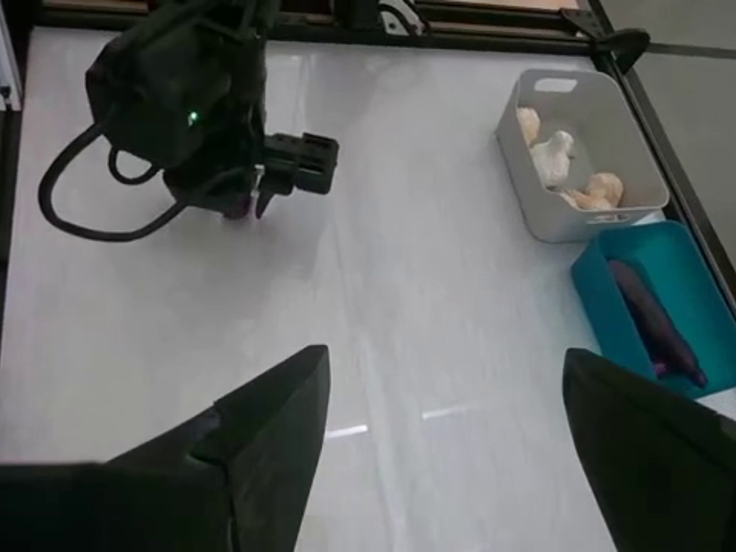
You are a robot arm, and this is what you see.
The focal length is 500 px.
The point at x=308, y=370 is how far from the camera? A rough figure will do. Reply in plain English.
Looks like 9 centimeters.
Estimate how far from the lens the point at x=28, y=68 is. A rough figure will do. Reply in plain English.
Close to 52 centimeters.
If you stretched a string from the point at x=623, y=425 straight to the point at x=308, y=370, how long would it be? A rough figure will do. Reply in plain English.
That's roughly 5 centimeters.
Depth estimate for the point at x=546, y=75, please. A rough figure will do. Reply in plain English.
Approximately 57 centimeters.
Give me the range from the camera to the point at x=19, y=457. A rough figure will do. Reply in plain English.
About 38 centimeters from the camera.
